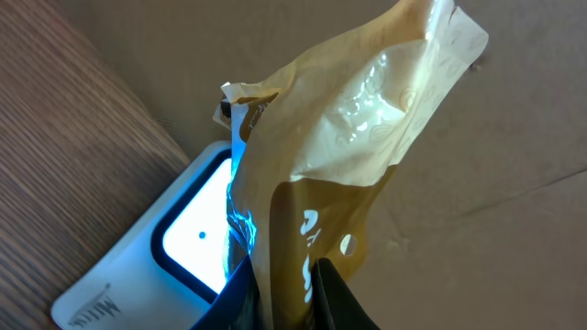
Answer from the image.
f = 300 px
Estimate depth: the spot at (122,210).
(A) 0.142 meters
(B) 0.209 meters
B

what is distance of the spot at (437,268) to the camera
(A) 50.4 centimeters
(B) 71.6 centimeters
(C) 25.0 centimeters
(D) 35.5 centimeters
C

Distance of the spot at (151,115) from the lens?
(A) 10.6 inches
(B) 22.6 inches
A

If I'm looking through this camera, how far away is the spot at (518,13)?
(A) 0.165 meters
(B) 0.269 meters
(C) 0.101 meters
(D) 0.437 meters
A

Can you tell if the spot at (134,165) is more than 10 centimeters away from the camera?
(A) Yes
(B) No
A

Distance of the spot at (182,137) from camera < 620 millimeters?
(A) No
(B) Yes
B

